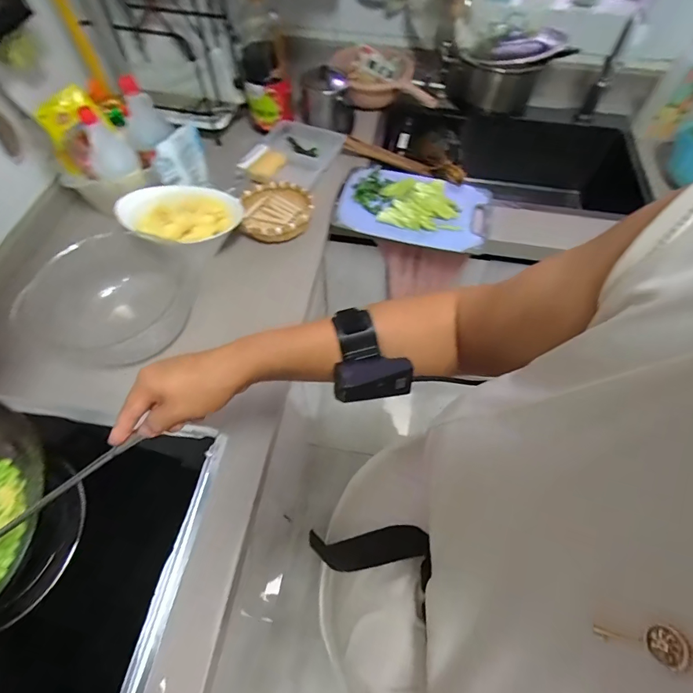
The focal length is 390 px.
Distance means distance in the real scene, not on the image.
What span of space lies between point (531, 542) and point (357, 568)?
0.516 feet

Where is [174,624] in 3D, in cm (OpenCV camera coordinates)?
(-24.4, 39.4, 55.7)

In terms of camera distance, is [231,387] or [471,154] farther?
[471,154]

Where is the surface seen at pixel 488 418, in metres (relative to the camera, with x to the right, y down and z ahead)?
(0.090, 0.045, 0.247)

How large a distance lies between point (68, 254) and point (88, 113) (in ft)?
0.84

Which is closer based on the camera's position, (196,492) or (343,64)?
(196,492)

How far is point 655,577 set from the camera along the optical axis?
0.508 feet

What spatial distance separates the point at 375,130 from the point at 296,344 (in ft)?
3.05

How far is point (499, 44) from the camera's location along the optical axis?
3.317 feet

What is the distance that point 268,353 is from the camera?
13.59 inches

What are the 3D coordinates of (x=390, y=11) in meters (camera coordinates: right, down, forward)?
(0.116, -0.889, 1.042)

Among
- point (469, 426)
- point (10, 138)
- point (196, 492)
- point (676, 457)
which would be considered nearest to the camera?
point (676, 457)

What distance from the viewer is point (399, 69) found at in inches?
41.50

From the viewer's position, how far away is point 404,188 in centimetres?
87.6

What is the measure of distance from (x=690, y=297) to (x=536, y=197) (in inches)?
49.18

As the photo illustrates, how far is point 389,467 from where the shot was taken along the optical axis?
40.9cm

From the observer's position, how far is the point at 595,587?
170 millimetres

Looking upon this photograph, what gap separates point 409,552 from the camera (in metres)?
0.27

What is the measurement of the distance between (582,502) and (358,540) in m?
0.18

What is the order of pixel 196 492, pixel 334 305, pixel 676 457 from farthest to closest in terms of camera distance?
1. pixel 334 305
2. pixel 196 492
3. pixel 676 457

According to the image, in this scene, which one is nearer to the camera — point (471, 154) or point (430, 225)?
point (430, 225)

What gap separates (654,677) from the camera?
0.15m

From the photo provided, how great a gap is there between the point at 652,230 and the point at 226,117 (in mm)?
1014
